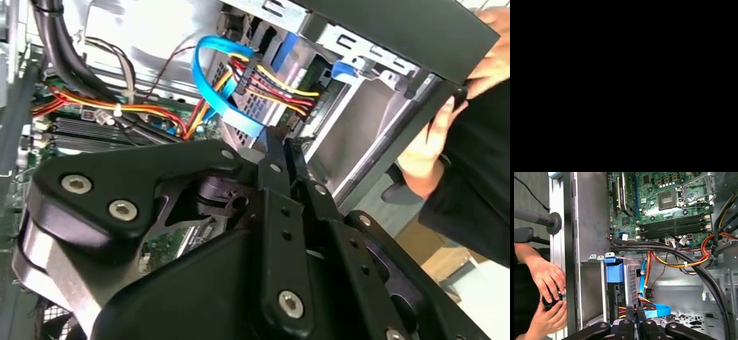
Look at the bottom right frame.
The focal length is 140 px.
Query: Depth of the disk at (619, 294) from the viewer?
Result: 0.220 metres
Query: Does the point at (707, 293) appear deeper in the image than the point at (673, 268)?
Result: No
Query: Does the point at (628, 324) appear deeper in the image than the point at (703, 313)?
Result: No
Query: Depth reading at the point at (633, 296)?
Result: 0.246 metres
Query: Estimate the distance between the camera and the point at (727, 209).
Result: 0.274 metres
